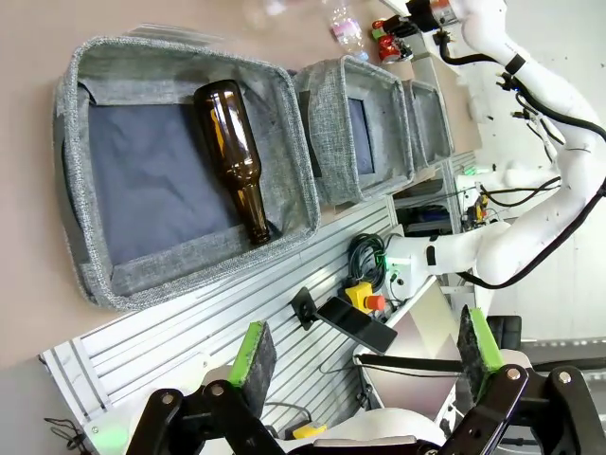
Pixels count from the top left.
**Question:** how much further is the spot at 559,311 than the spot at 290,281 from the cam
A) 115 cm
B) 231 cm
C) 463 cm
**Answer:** B

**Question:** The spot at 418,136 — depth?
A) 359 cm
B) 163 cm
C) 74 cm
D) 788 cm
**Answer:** C

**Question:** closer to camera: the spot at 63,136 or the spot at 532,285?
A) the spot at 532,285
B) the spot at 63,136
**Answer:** B

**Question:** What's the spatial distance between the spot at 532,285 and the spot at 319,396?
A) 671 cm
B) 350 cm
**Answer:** B

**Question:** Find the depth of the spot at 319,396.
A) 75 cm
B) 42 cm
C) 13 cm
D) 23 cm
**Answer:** A

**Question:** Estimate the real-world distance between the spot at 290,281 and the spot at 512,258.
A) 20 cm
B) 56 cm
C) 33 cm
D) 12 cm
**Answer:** B

